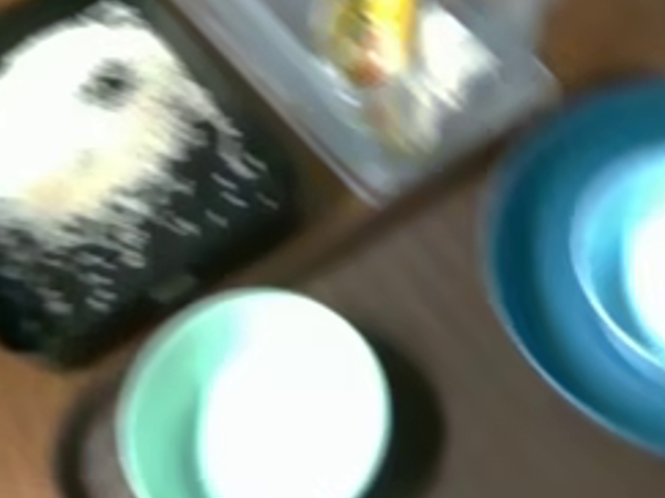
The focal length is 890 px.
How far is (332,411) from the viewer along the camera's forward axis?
0.43 m

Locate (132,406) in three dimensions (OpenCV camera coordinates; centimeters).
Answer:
(-9.3, 7.2, 41.4)

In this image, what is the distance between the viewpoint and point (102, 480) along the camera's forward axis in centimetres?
44.4

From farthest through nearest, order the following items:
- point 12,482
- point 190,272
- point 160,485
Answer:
point 190,272, point 12,482, point 160,485

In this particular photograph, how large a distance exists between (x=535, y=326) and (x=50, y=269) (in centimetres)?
27.7

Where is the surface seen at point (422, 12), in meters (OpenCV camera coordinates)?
(0.053, -0.140, 0.518)

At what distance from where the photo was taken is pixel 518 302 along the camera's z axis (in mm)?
424

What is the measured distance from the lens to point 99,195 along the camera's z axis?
0.54 meters

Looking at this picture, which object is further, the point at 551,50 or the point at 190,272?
the point at 551,50

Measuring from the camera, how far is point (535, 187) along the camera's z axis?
45.1 centimetres

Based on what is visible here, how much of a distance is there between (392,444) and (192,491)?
0.317 ft

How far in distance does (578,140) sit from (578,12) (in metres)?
0.15

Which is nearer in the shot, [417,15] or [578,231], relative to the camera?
[578,231]

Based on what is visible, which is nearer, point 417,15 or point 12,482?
point 12,482

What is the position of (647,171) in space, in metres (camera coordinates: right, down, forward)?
(0.152, -0.038, 0.433)

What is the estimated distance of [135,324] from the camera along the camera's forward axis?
0.49 meters

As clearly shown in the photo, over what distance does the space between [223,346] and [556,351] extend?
16.0 cm

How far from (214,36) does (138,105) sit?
0.232 feet

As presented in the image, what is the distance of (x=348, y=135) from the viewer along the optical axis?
491 mm

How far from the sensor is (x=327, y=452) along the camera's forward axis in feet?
1.40

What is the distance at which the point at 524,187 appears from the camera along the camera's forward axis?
44.9 cm

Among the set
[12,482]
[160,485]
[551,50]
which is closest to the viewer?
[160,485]
